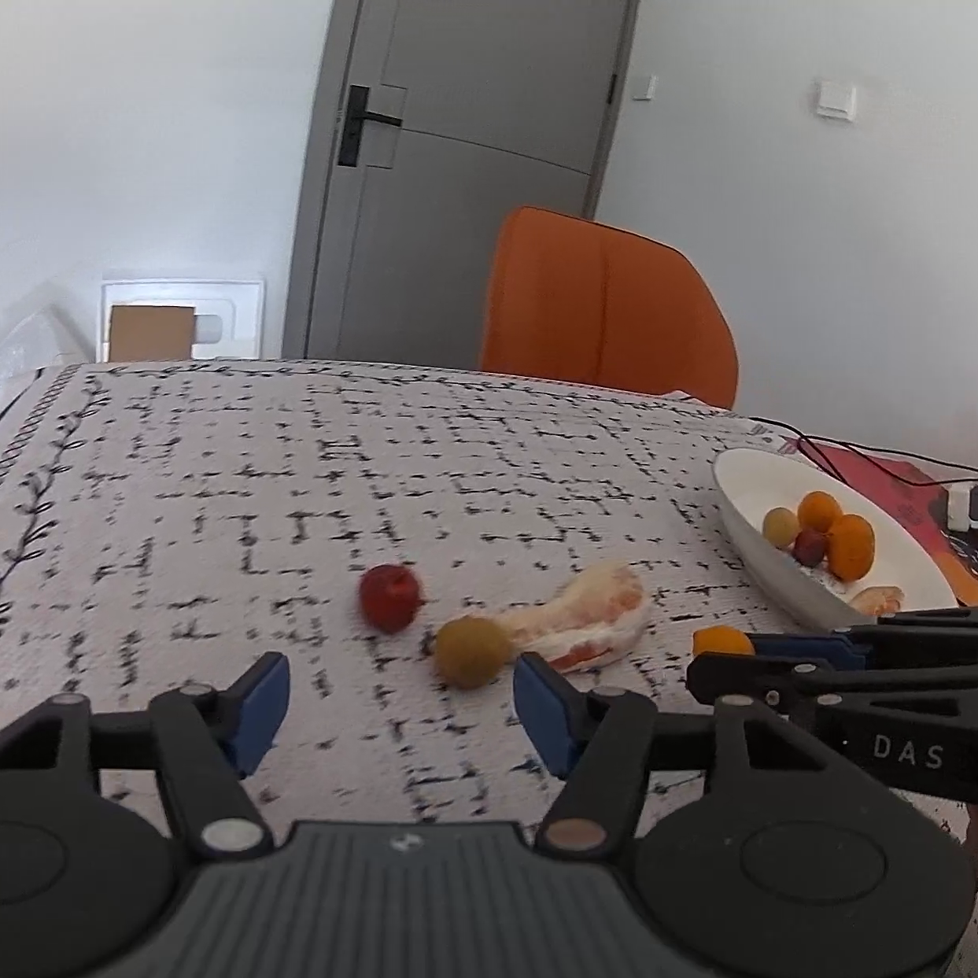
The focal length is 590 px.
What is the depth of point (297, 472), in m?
0.308
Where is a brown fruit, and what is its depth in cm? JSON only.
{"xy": [472, 651], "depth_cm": 20.1}
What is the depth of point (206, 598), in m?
0.216
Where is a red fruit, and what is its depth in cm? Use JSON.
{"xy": [389, 596], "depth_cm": 21.0}
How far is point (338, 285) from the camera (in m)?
1.542
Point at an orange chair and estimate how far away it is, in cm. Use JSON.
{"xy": [599, 297], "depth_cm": 77.8}
